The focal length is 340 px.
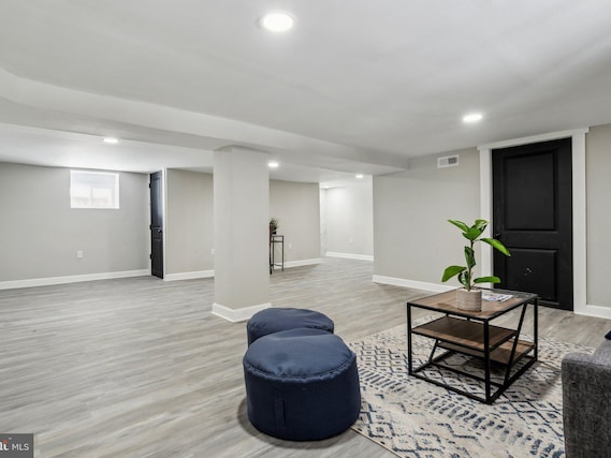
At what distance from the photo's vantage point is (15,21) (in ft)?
5.83

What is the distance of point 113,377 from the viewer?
8.39ft

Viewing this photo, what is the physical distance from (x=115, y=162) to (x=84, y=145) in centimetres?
149

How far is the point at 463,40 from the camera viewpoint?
2021mm

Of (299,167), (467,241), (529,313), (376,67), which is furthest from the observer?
(299,167)

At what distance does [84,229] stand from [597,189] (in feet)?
26.7

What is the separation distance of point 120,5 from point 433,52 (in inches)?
70.3

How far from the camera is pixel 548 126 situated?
3.92m

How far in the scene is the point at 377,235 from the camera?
634 centimetres

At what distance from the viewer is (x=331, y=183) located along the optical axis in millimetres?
9756

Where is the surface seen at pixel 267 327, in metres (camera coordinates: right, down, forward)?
(-0.27, 0.71, 2.43)

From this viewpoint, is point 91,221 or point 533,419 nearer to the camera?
point 533,419

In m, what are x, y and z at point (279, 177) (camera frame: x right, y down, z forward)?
(-0.62, -1.24, 8.18)

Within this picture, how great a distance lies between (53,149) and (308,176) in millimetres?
4819

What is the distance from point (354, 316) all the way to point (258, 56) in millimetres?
3015

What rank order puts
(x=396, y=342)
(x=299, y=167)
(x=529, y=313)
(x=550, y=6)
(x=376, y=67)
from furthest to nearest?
(x=299, y=167) > (x=529, y=313) > (x=396, y=342) > (x=376, y=67) > (x=550, y=6)

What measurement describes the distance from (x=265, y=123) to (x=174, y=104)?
988 mm

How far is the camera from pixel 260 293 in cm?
421

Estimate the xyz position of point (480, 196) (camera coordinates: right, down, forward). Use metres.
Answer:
(2.51, -0.46, 4.92)

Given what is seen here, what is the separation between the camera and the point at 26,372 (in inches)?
103

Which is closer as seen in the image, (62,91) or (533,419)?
(533,419)

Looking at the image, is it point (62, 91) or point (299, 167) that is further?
point (299, 167)

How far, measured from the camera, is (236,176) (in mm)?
3925
